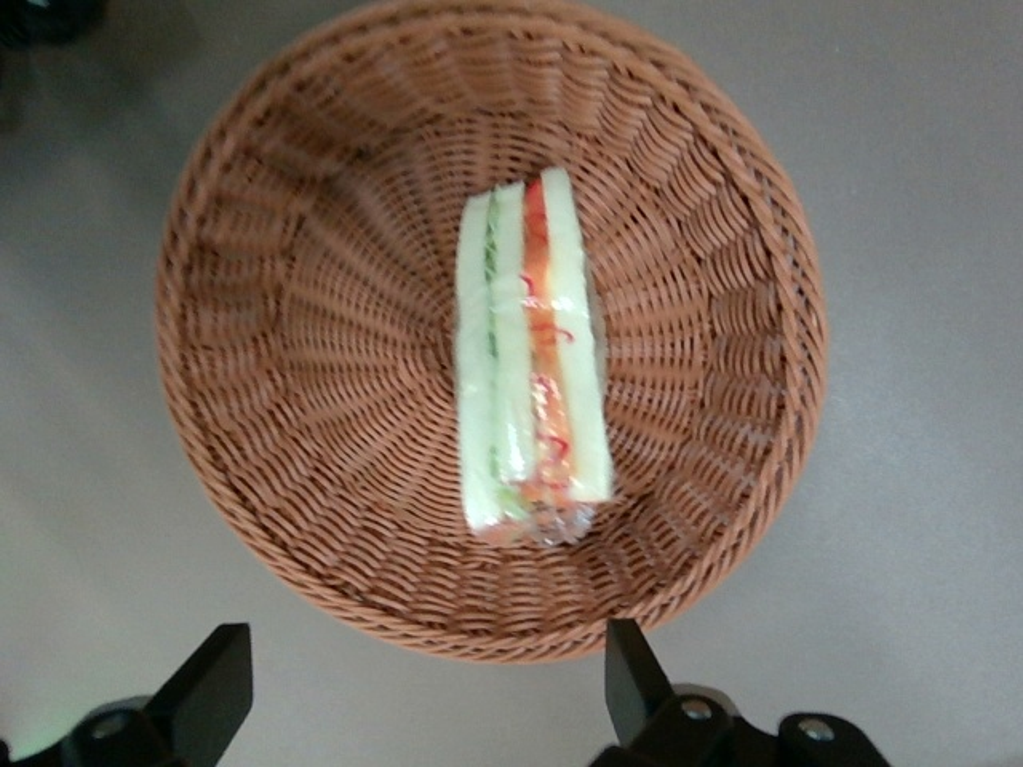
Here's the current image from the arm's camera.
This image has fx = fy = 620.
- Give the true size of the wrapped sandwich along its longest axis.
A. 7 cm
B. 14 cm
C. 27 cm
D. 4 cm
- B.
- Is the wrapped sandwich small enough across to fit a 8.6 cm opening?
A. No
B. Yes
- B.
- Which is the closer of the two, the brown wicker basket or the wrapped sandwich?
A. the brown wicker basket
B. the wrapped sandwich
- B.
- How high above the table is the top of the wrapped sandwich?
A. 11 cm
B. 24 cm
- A.
